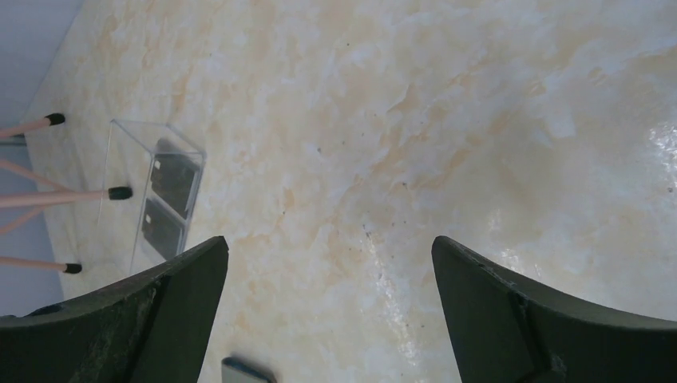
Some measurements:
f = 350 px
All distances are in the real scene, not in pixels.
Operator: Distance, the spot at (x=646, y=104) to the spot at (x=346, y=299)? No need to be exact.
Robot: 24 cm
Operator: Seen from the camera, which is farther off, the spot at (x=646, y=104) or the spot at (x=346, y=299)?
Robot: the spot at (x=346, y=299)
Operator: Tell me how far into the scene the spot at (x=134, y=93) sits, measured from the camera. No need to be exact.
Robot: 47 cm
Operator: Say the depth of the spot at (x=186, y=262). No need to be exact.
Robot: 11 cm
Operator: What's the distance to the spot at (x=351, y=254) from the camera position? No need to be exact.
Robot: 29 cm
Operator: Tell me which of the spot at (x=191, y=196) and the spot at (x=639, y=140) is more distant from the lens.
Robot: the spot at (x=191, y=196)
